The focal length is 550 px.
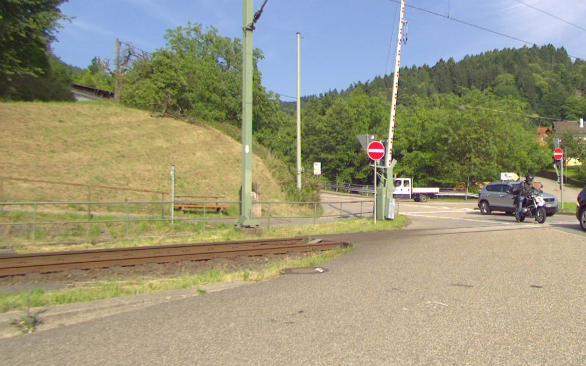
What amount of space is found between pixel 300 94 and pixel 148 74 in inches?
673

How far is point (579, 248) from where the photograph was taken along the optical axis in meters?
10.7

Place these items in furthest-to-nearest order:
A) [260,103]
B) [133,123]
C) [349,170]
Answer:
[349,170] > [260,103] > [133,123]

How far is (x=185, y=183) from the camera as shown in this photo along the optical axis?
77.7 ft

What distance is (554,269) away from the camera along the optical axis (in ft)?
27.7

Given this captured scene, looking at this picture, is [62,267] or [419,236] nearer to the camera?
[62,267]

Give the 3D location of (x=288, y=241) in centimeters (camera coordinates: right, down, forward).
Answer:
(-8, 134, 1315)

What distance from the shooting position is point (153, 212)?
19.5 meters

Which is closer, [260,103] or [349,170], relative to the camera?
[260,103]

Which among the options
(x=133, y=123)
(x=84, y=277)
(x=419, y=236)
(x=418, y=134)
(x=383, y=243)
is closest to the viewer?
(x=84, y=277)

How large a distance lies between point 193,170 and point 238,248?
45.9ft

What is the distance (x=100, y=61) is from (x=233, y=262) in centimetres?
3551

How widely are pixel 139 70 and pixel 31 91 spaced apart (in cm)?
719

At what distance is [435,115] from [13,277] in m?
51.2

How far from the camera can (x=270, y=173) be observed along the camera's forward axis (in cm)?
3010

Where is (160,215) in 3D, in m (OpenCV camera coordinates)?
(-3.88, 0.92, 16.85)

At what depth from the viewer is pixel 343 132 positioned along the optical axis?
77533mm

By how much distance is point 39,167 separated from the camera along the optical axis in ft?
68.1

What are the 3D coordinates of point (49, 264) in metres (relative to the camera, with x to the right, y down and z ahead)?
(-3.77, 1.22, 9.12)

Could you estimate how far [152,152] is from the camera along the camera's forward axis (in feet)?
87.9

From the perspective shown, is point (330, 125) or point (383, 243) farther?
point (330, 125)

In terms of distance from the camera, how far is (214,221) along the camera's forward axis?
18.5 m

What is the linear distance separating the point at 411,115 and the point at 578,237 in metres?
51.7
